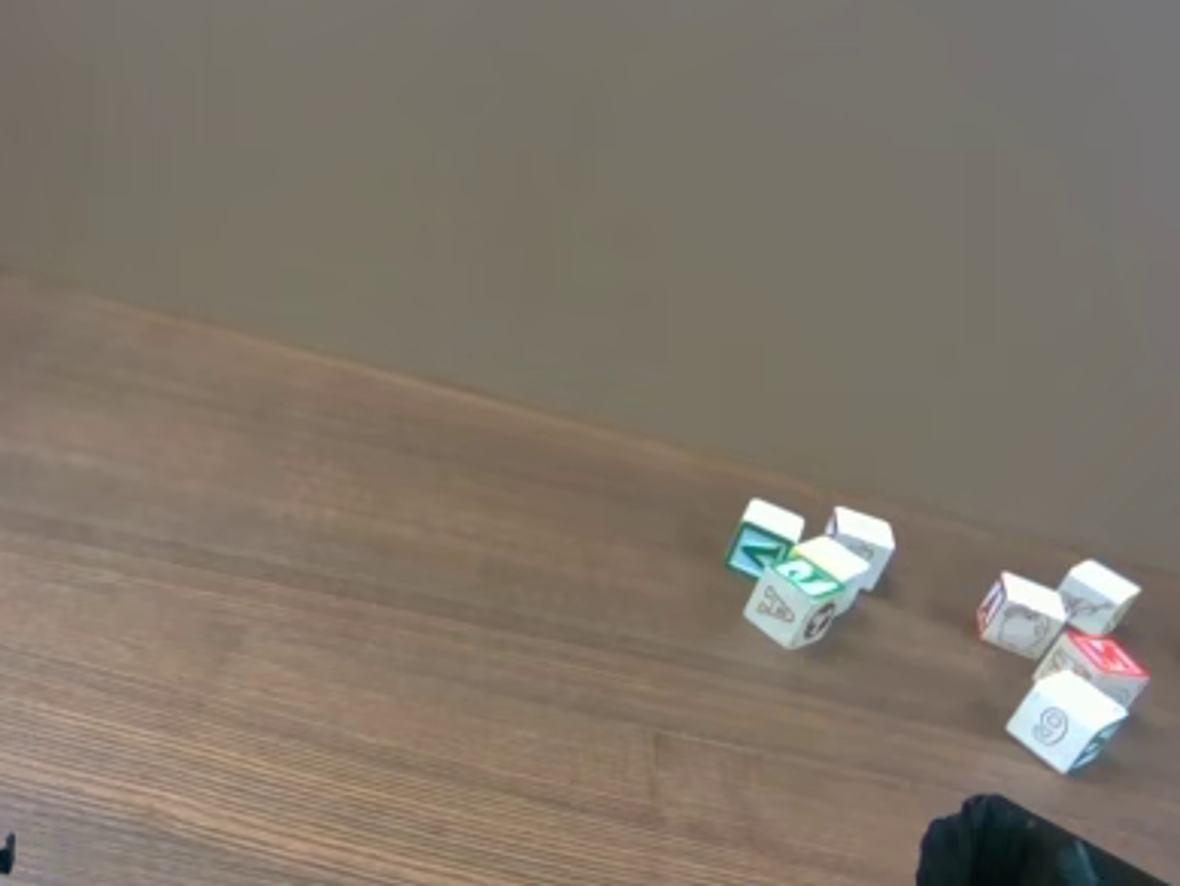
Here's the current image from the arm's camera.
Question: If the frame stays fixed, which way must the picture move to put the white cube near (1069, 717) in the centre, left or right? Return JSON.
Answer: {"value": "left"}

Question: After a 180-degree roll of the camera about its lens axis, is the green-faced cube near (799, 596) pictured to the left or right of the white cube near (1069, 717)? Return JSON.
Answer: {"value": "right"}

